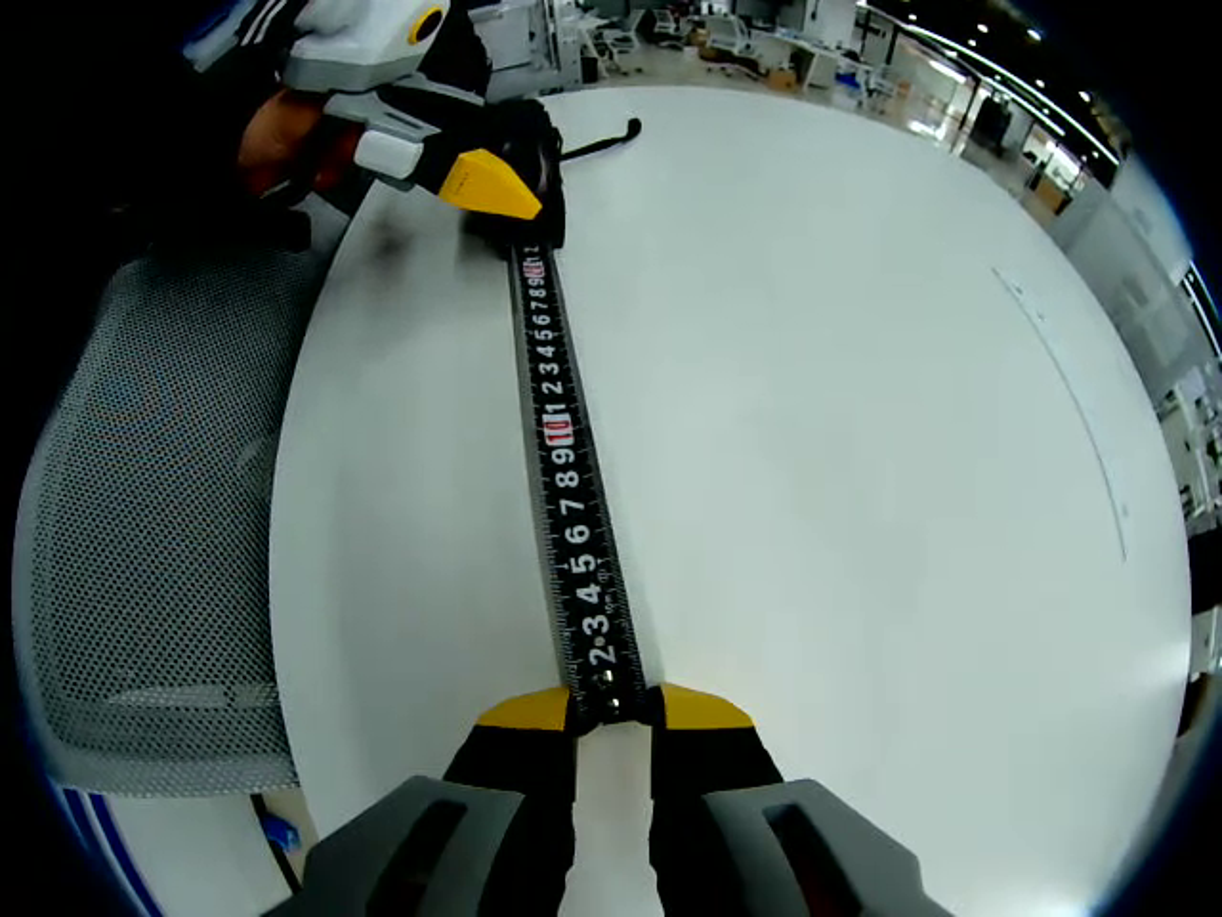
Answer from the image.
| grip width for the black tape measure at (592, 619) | 0.022 m. |
